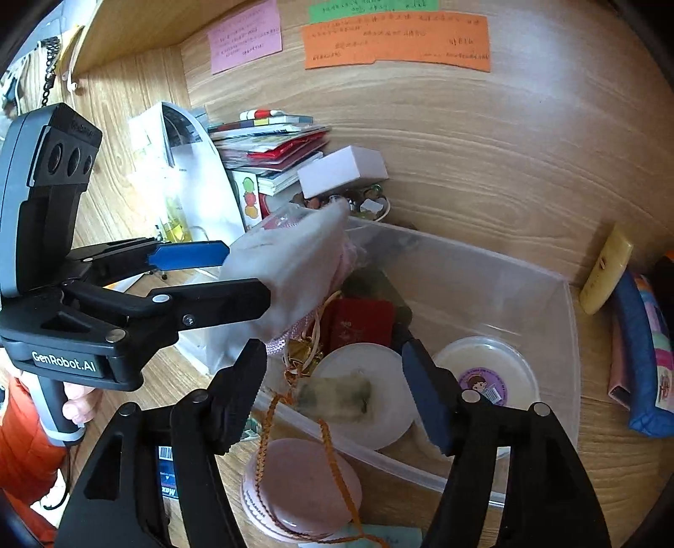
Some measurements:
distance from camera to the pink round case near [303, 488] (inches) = 3.7
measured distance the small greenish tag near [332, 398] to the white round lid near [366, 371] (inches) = 0.9
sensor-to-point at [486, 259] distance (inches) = 6.7
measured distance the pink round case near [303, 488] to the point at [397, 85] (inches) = 13.2
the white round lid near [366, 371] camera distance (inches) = 5.3
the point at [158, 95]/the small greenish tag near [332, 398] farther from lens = point at [158, 95]
